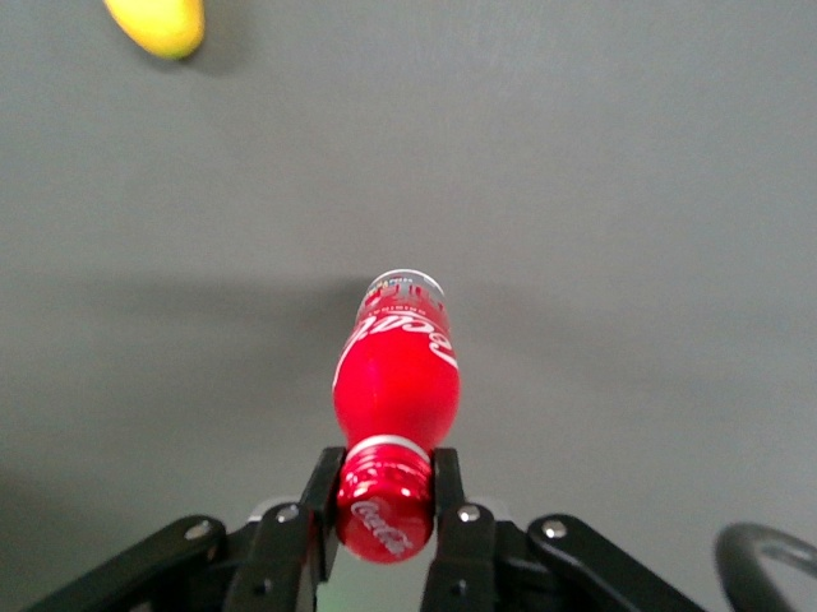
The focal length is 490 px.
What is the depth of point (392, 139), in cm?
35.7
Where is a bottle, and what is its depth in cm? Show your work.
Pixel: (396, 385)
Edge pixels: (337, 416), (455, 416)
Size in the image = 455 - 337 = 118 px
Actual size ≈ 4.0 cm
Distance from the camera = focal length * actual size / size in the image = 490 * 4.0 / 118 = 16.6 cm
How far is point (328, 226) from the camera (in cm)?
37.2
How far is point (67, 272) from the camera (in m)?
0.367
